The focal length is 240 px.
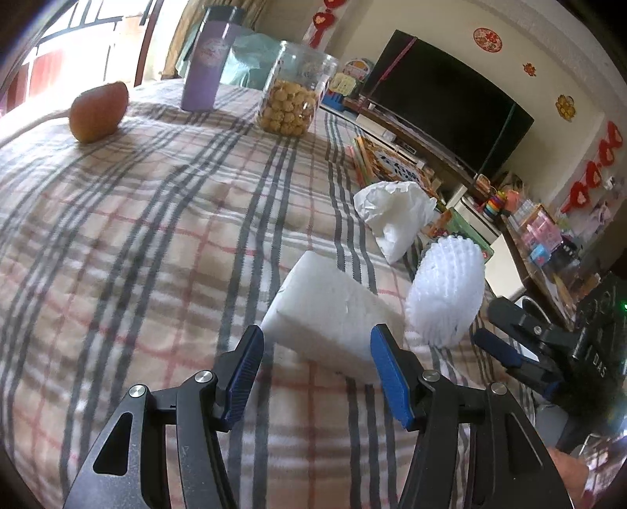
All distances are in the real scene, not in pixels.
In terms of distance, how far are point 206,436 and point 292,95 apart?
0.380m

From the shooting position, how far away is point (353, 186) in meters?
0.292

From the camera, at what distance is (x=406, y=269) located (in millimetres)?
216

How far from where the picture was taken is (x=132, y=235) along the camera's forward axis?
0.125m

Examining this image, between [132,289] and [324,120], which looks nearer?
[132,289]

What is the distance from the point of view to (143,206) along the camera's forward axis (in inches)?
5.53

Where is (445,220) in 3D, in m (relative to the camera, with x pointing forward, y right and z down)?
(0.266, 0.160, -0.061)

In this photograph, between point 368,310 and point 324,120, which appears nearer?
point 368,310

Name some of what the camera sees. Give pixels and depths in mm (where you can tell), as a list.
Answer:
- white plastic bag (396, 215): 199 mm
- TV (447, 102): 1178 mm
- plaid tablecloth (157, 219): 138 mm
- white foam fruit net (445, 294)
- purple tumbler (210, 59)
- white foam block (329, 309): 119 mm

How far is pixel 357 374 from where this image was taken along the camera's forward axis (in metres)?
0.128

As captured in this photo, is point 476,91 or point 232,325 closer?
point 232,325

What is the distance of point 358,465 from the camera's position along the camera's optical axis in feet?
0.322

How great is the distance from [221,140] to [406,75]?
5.598 feet

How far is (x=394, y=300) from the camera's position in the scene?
184mm

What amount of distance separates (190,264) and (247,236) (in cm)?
4.7

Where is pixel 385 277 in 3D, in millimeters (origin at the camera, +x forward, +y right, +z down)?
(197, 57, 6)

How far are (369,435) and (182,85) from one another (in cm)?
67.6

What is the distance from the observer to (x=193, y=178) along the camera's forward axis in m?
0.182
